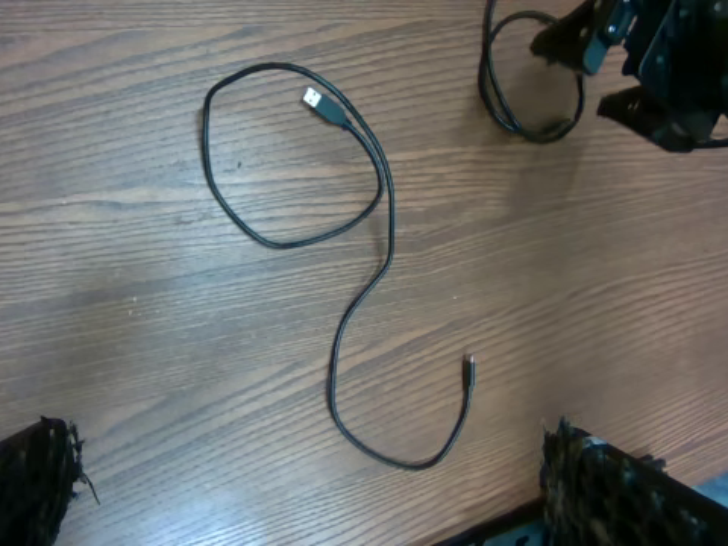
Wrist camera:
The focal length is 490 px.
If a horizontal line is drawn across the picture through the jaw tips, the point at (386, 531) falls below it.
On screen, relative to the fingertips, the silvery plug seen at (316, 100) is higher.
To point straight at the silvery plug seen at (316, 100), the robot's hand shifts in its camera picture up.
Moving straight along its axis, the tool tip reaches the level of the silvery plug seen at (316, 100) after 0.366 meters.
